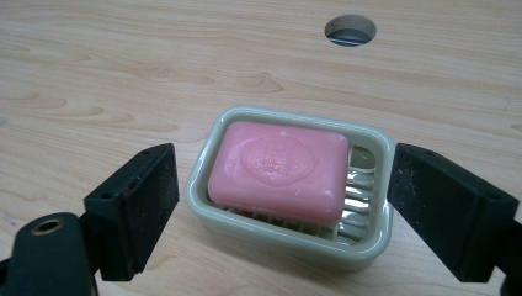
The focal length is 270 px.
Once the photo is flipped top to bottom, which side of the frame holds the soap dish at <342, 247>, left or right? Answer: right
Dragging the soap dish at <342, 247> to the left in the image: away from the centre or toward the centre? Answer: toward the centre
